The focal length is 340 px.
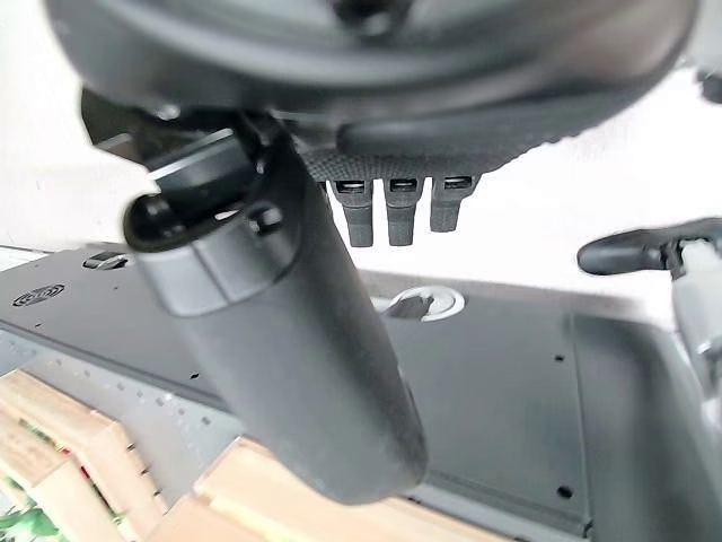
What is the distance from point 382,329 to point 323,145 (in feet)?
0.129

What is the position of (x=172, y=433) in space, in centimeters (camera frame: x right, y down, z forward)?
(-25.3, 20.5, 46.3)

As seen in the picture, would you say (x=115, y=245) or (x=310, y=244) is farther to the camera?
(x=115, y=245)

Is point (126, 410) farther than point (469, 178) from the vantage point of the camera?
Yes

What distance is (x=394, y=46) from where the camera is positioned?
42 mm

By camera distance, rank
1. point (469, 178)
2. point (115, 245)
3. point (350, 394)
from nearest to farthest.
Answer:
point (350, 394)
point (469, 178)
point (115, 245)

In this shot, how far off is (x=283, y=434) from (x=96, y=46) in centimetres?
6.4

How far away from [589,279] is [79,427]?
2.744 ft

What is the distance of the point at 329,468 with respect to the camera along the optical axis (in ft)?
0.226

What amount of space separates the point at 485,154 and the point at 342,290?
1.77 inches

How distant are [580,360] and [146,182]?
0.929 metres

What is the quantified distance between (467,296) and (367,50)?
572 mm

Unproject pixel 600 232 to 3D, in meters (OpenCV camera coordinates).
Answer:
(0.357, -0.074, 0.501)

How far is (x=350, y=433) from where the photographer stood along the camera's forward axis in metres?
0.066

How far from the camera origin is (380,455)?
7.2 centimetres

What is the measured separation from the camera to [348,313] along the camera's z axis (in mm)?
61

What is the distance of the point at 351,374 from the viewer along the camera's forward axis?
6.3 cm

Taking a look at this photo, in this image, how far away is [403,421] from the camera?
0.077 metres

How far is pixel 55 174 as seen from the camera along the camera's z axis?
930 millimetres

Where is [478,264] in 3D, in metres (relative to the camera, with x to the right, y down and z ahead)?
(0.199, -0.028, 0.561)

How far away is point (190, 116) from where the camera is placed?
0.157ft

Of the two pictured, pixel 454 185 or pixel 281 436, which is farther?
pixel 454 185

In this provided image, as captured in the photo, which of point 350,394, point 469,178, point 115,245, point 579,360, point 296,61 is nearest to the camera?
point 296,61
